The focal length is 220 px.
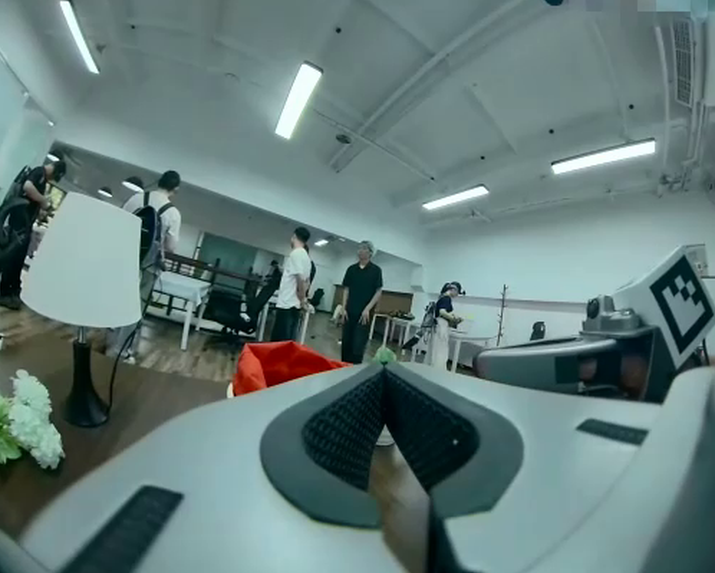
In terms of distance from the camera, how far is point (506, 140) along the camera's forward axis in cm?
218.4

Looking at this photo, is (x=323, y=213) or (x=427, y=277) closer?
(x=323, y=213)

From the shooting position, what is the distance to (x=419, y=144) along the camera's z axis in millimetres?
2825

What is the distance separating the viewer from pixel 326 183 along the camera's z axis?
3.842 metres

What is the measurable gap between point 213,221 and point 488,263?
5.863 metres

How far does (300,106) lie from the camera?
178.8 centimetres

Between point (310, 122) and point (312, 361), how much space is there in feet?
12.027

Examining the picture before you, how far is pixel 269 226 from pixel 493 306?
5040 mm

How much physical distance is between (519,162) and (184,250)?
6.375 metres

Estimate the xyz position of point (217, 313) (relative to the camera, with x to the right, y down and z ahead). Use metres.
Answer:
(-1.841, 0.396, 2.654)

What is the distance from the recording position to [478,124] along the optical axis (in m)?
2.111

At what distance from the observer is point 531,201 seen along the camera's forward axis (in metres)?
2.799

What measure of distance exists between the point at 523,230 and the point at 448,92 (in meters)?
2.814

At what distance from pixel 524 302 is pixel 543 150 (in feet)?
8.146

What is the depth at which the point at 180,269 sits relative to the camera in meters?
3.077

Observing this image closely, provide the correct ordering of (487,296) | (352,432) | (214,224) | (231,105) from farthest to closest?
(214,224) > (487,296) > (231,105) > (352,432)

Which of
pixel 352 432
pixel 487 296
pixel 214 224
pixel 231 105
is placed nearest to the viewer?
pixel 352 432

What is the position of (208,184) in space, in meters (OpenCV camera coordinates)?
(-2.487, -1.587, 2.981)

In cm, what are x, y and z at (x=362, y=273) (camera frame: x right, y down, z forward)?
(5.8, -15.2, 256.2)

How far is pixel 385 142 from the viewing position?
9.600 feet

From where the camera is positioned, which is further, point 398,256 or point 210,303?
point 398,256

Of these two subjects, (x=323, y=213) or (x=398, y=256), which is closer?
(x=323, y=213)

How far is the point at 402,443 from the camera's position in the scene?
0.301ft
